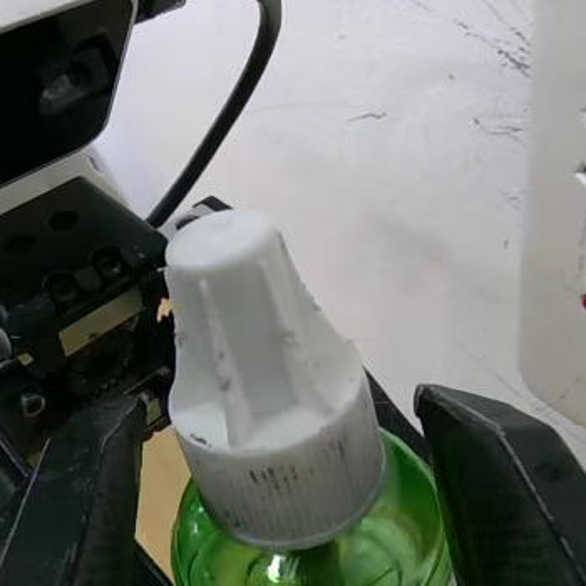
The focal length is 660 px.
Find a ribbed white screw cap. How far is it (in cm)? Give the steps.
Location: (255, 385)
Edges: (213, 212), (313, 546)
Apparent size = √((313 - 213)² + (546 - 212)²) = 349 px
Physical size ≈ 4.8 cm
Distance = focal length × physical size / apparent size = 660 × 4.8 / 349 = 9.1 cm
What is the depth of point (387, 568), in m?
0.097
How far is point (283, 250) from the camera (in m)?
0.081
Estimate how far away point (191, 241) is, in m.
0.083
